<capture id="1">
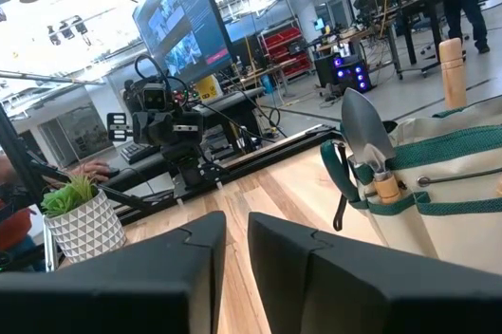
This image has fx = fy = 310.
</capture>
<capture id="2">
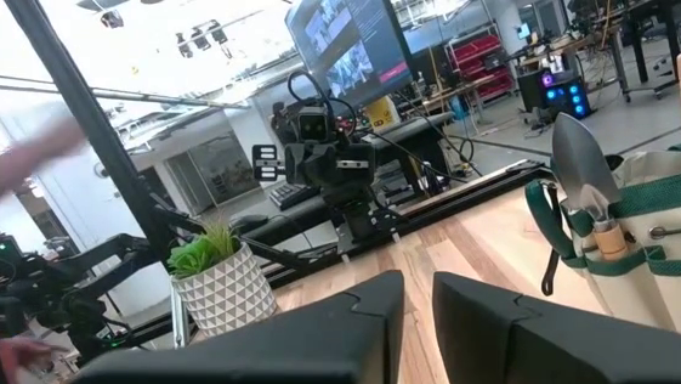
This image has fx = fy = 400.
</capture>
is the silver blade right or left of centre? Right.
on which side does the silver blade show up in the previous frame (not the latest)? Right.
